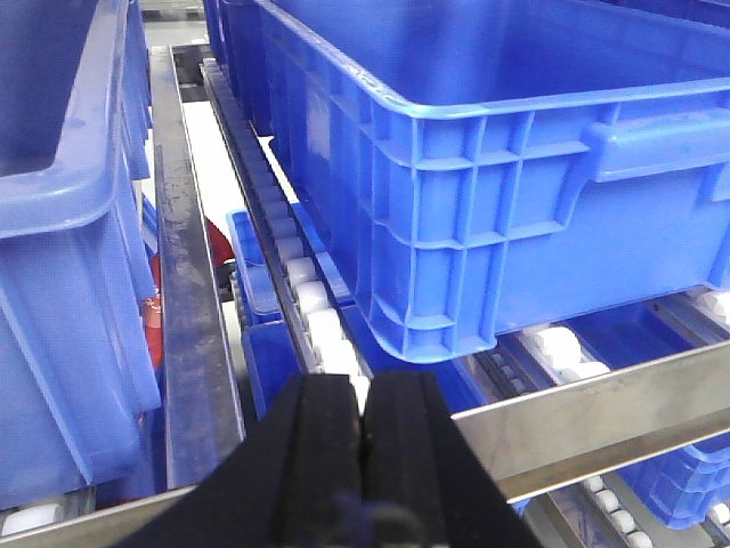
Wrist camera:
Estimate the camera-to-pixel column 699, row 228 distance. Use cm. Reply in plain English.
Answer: Pixel column 699, row 228 has a depth from the camera of 37.5 cm.
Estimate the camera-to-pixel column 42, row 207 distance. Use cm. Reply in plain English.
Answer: Pixel column 42, row 207 has a depth from the camera of 17.7 cm.
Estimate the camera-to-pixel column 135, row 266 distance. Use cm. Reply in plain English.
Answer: Pixel column 135, row 266 has a depth from the camera of 29.5 cm.
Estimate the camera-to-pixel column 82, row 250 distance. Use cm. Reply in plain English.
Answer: Pixel column 82, row 250 has a depth from the camera of 19.9 cm.
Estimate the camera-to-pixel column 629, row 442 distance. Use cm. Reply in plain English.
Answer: Pixel column 629, row 442 has a depth from the camera of 36.1 cm.
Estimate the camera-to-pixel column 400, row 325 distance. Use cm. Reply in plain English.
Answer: Pixel column 400, row 325 has a depth from the camera of 33.5 cm.
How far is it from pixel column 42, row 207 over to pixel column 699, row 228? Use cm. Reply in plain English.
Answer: A string stretched from pixel column 42, row 207 to pixel column 699, row 228 would measure 38.3 cm.
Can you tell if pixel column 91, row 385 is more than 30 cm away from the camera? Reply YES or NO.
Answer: NO
